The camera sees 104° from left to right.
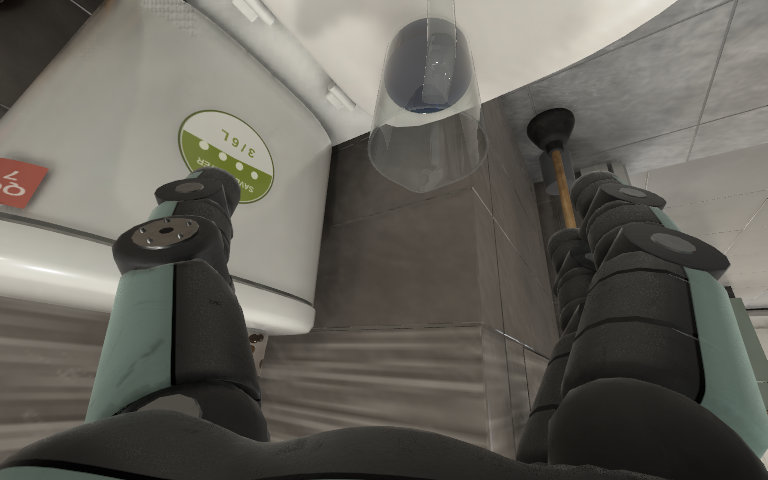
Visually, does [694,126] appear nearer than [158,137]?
No

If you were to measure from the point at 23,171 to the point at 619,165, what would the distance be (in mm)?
1432

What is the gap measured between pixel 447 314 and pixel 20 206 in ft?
1.344

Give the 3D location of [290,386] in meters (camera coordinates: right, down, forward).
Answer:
(-0.159, 0.249, 0.516)

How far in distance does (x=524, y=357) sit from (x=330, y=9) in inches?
23.11

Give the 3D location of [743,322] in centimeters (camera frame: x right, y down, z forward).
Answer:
(247.1, 56.7, 208.9)

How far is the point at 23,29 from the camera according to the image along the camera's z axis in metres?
0.394

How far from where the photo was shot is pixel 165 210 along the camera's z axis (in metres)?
0.107

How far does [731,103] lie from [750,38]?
0.222 meters

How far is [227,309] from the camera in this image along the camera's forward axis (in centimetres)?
7.4

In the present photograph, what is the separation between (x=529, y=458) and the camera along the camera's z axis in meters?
0.069

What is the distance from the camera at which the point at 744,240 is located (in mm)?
1592

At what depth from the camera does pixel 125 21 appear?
0.306m

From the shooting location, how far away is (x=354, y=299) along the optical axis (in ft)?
1.664

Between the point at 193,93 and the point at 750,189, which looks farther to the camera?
the point at 750,189

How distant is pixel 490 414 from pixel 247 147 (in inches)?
16.54

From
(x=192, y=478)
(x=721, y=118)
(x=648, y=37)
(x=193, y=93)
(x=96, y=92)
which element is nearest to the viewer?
(x=192, y=478)

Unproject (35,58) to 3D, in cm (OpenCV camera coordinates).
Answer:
(-45.7, -23.8, 39.9)

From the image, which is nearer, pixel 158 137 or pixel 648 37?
pixel 158 137

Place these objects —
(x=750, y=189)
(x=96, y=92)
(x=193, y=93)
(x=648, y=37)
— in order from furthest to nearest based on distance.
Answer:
(x=750, y=189) → (x=648, y=37) → (x=193, y=93) → (x=96, y=92)

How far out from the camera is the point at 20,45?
1.277ft

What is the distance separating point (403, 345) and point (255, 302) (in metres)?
0.208

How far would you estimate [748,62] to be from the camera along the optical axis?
0.754 m
